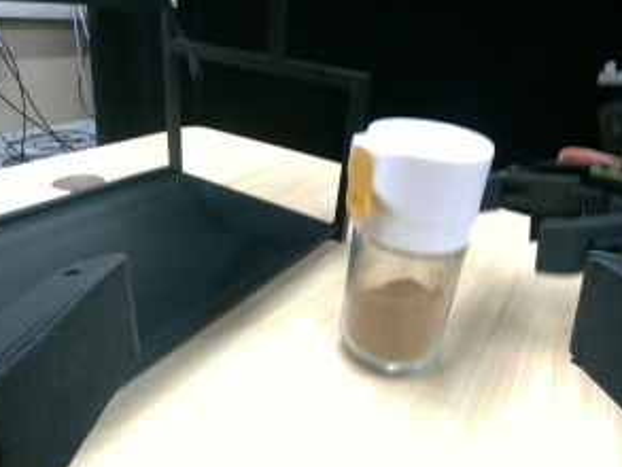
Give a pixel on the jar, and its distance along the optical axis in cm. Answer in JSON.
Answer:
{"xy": [406, 255], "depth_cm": 20.6}

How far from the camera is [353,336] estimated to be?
24.6 cm

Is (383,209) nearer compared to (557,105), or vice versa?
(383,209)

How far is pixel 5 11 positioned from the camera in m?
1.410

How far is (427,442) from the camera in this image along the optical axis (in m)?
0.210

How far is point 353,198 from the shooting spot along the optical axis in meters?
0.202

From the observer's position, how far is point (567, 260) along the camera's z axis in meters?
0.181

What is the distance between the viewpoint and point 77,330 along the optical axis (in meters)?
0.072

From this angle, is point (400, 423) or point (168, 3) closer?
point (400, 423)

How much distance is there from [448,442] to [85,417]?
0.597 ft

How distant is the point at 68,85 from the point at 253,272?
1.675 m

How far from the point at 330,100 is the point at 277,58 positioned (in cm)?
77.7

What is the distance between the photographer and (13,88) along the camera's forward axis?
1.515 m

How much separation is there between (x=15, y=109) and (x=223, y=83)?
72.5 cm

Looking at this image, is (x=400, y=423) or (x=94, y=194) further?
(x=94, y=194)

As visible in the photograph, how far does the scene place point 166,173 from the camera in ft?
1.463

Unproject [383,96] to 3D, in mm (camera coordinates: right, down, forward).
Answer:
(174, -330, 1111)

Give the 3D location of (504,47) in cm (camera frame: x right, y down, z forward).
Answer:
(39.7, -38.2, 93.9)
